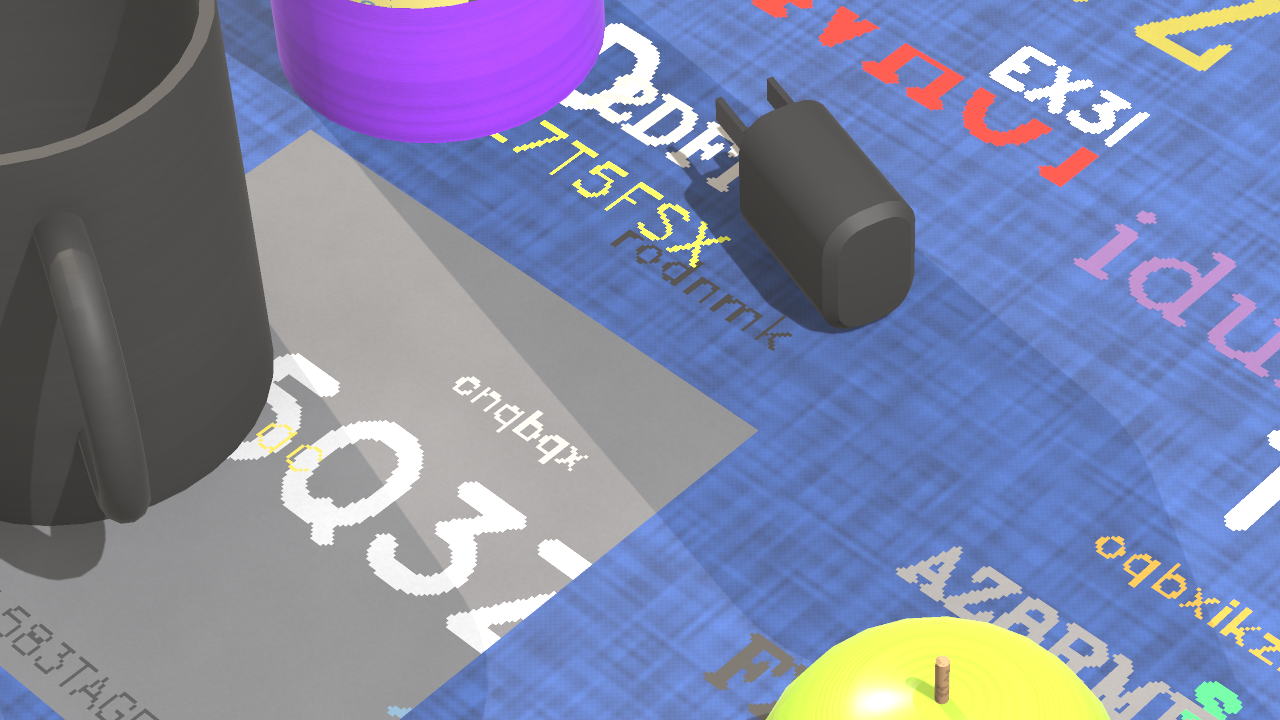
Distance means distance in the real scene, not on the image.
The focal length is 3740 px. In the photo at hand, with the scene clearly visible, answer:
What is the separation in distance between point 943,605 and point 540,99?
0.553 feet

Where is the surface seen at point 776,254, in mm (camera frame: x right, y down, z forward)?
(29, -23, 799)

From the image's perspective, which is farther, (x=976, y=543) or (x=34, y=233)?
(x=976, y=543)

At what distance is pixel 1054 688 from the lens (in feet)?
2.14

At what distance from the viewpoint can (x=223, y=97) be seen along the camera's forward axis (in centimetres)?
73.1

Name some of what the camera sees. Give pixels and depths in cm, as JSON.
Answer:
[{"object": "charger", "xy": [823, 209], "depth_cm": 77.4}]

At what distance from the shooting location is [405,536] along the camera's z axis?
75.9cm

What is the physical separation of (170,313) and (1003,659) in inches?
7.40

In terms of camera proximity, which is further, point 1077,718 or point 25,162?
point 25,162

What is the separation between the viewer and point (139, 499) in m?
0.71

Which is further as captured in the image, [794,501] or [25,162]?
[794,501]

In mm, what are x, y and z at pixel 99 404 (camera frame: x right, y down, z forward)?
(-100, 8, 693)

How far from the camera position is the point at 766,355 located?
790mm

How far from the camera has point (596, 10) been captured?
0.85m

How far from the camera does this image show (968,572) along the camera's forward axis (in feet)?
2.45

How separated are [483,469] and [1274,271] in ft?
0.58

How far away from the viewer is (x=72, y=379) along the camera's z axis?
73.5cm

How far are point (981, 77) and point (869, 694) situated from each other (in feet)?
0.78
